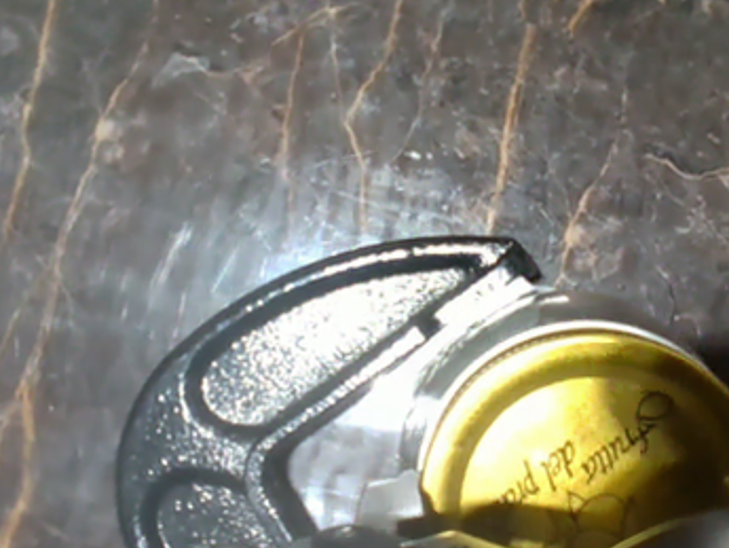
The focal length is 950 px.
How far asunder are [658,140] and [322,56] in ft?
0.343

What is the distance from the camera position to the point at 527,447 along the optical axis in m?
0.179

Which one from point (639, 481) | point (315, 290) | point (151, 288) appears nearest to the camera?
point (639, 481)

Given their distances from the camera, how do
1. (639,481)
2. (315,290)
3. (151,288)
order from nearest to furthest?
(639,481) → (315,290) → (151,288)

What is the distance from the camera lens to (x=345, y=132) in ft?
0.955

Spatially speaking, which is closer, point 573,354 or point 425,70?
point 573,354

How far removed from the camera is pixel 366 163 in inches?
11.39

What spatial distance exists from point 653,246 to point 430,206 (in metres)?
0.067

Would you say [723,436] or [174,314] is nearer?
[723,436]

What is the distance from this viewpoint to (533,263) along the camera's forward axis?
276mm

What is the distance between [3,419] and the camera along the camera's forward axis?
29.5 cm

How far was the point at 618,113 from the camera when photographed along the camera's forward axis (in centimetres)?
28.1

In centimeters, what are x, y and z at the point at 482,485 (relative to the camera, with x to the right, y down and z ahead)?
(2.2, 4.0, 17.9)

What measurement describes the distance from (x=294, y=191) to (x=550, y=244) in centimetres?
7.9

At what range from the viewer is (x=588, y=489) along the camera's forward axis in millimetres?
177

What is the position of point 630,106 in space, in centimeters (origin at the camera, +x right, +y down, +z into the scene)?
(7.9, -5.0, 28.1)

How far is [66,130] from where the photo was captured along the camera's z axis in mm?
302

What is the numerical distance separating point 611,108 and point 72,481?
195 mm

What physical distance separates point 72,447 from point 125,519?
0.097 feet

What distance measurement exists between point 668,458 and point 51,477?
19.0 cm

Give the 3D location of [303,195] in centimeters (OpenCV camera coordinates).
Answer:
(-1.8, -2.4, 29.1)

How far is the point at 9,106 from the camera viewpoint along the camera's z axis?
1.000 feet

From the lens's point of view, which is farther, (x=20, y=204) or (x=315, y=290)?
(x=20, y=204)
